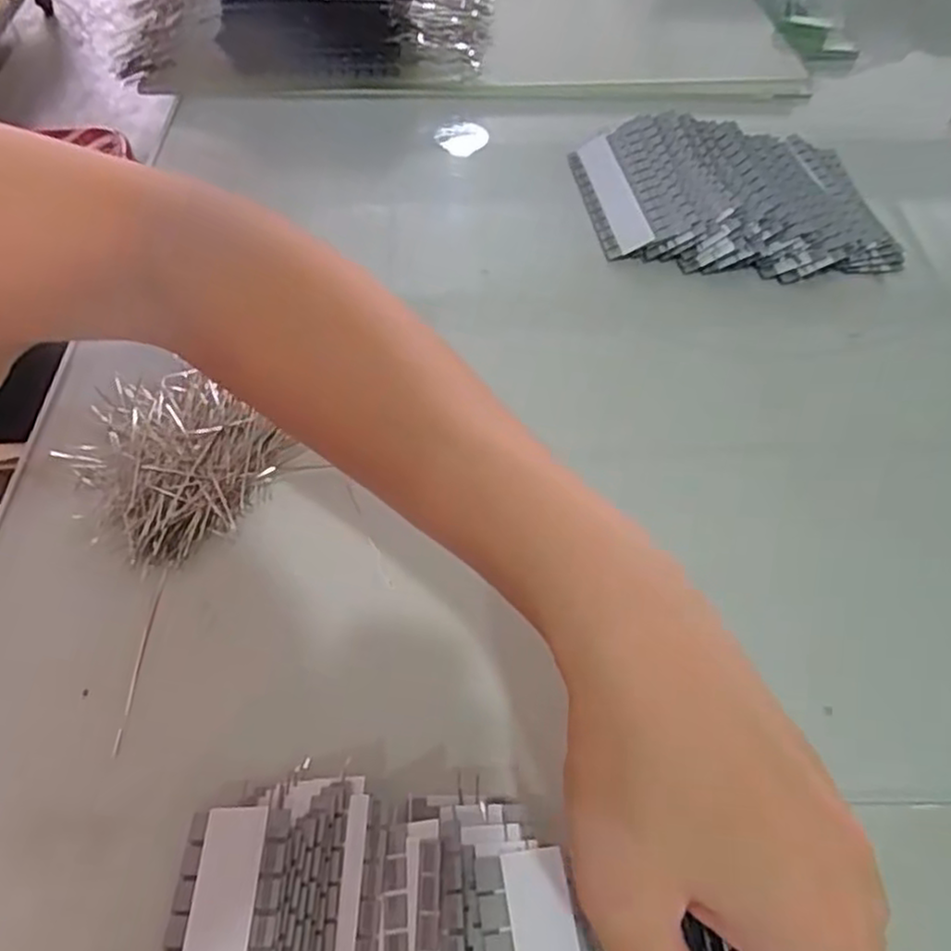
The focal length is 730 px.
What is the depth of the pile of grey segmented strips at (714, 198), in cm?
48.6
